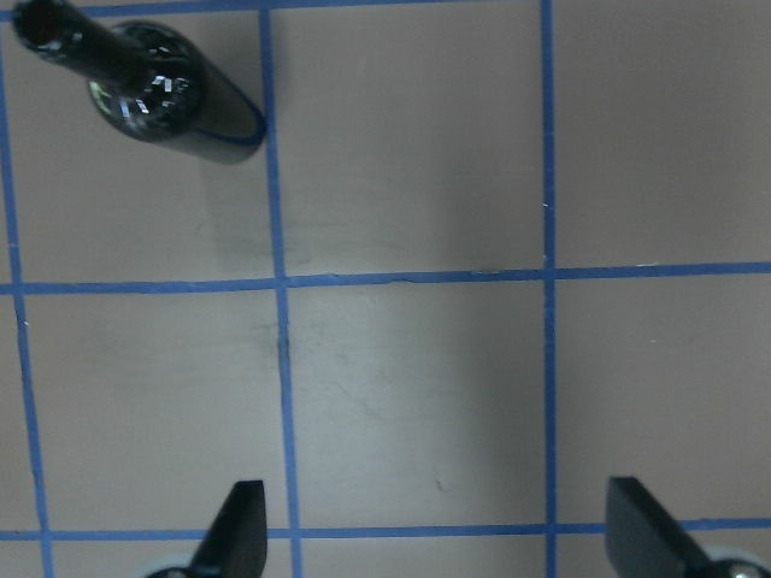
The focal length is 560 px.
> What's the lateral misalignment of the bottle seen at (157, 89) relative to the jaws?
Probably 14.4 centimetres left.
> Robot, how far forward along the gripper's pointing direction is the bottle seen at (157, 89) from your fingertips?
About 17.3 centimetres, forward only.
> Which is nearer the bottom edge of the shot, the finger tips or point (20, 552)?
Point (20, 552) is nearer the bottom of the shot than the finger tips.
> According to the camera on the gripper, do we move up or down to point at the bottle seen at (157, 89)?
I'd say up.
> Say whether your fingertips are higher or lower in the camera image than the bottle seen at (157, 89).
The fingertips are lower in the camera image.
